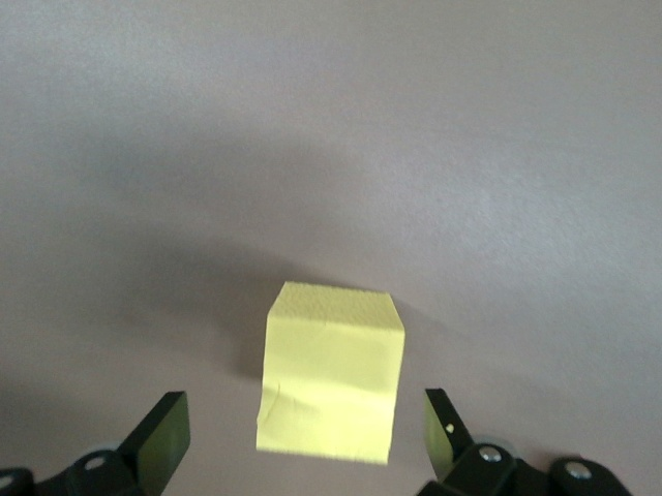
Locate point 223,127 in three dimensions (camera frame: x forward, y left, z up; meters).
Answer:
(0.211, 0.058, 0.065)

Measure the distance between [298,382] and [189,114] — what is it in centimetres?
14.8

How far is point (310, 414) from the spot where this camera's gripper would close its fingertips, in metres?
0.02

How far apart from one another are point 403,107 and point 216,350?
0.17 meters

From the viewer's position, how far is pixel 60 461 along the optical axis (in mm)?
246

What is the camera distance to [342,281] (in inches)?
8.83

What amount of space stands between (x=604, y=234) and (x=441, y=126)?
108 mm

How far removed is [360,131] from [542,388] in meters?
0.18

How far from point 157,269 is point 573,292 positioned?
0.23 m

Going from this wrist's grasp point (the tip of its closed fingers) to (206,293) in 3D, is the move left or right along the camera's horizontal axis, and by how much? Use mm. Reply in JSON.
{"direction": "left", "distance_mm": 61}

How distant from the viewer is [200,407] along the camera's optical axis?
23.9cm

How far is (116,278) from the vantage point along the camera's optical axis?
8.90 inches

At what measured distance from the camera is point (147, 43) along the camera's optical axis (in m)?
0.20

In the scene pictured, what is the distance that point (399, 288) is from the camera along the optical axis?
0.736 ft

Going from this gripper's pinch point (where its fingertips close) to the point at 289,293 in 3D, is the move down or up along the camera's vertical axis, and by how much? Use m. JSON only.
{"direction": "up", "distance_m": 0.037}

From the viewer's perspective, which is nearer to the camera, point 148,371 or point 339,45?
point 339,45

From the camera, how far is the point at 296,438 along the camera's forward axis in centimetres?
18.4

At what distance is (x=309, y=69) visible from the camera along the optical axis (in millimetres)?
206

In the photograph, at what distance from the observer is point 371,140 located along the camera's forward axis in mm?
211

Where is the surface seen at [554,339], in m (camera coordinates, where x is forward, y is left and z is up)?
(0.228, -0.127, -0.052)

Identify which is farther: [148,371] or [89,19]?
[148,371]

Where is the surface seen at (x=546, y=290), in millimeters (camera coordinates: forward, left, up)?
(223, -120, -23)

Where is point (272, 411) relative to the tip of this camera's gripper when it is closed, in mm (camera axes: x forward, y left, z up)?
(18, 17, -14)

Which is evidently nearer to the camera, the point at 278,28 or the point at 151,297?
the point at 278,28

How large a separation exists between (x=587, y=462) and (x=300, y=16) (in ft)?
0.70
